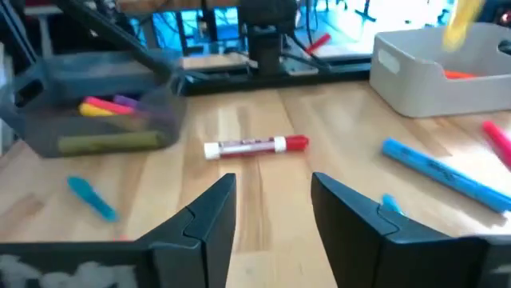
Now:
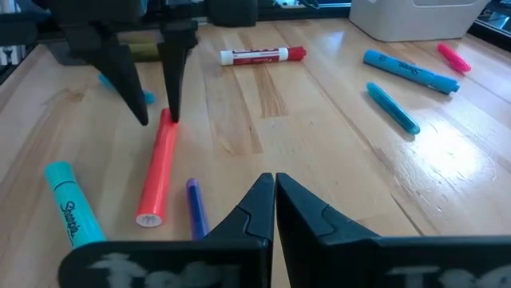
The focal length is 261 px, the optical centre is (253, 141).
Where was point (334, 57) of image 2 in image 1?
[344, 143]
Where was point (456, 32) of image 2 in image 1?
[508, 103]
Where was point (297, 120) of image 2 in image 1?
[281, 258]
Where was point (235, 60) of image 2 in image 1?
[221, 154]
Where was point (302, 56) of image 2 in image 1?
[304, 146]
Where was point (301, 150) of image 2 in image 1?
out of view
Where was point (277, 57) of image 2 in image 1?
[272, 149]
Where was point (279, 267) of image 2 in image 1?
out of view
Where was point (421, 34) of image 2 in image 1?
[460, 107]
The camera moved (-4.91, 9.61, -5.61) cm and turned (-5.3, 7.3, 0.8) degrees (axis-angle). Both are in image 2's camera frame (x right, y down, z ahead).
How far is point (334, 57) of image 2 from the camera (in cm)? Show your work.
Same point in image 1: (344, 143)
Lens distortion: small
Without the rotation = (344, 143) rotated by (5.3, -7.3, -0.8) degrees = (308, 118)
Shift in y = 118 - 57 = 61 px
Pixels from centre = 118 - 141 = -23 px
Depth = (focal length · move down - pixels from centre · move ahead) / shift = (261 · 9.61 - (-23) · (-5.61)) / 61 = (2508.21 - 129.03) / 61 = 2379.18 / 61 = 39.0 cm
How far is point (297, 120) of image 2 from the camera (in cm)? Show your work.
Same point in image 1: (281, 258)
Lens distortion: small
Without the rotation = (281, 258) rotated by (5.3, -7.3, -0.8) degrees = (249, 229)
Shift in y = 229 - 120 = 109 px
Pixels from centre = 229 - 141 = 88 px
Depth = (focal length · move down - pixels from centre · move ahead) / shift = (261 · 9.61 - 88 · (-5.61)) / 109 = (2508.21 - (-493.68)) / 109 = 3001.89 / 109 = 27.5 cm
